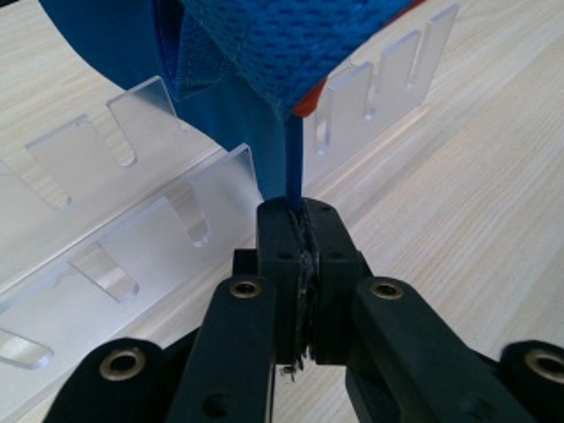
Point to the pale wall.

I can't spot any pale wall.

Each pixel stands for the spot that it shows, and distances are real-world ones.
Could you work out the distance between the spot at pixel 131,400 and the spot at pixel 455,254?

~18.6 centimetres

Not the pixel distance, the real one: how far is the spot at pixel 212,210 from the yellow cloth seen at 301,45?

I can't spot any yellow cloth.

